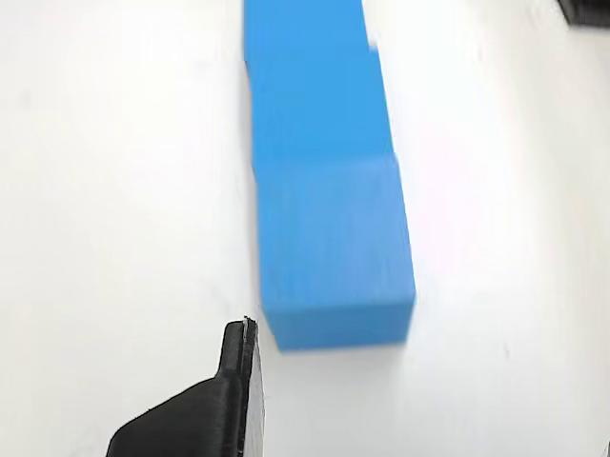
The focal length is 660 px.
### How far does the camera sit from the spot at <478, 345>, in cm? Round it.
25cm.

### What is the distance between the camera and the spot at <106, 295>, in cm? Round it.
Estimated at 27cm.

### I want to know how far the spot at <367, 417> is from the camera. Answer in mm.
243mm from the camera.

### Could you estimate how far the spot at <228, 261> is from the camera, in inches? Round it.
That's 11in.

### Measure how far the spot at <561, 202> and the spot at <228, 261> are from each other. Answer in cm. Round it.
About 15cm.

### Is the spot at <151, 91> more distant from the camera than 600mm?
No

